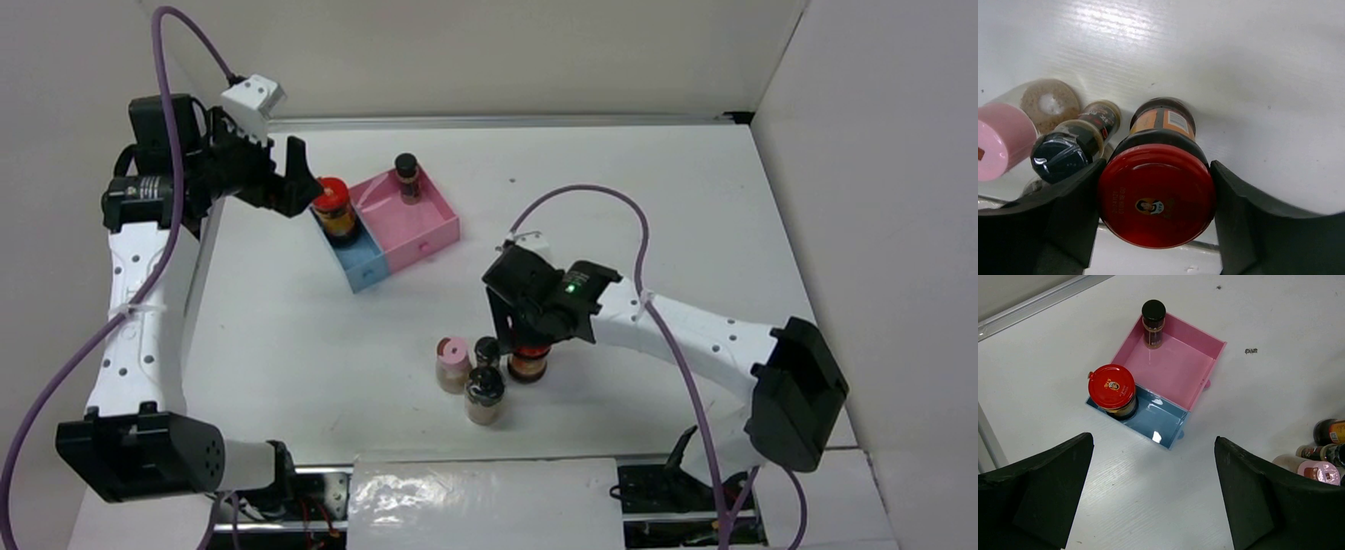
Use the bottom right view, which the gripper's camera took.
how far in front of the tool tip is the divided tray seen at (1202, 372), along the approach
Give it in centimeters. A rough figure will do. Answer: 29 cm
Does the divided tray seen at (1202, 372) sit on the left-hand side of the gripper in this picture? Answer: no
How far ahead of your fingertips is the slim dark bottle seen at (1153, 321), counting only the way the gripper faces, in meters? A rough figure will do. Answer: 0.28 m
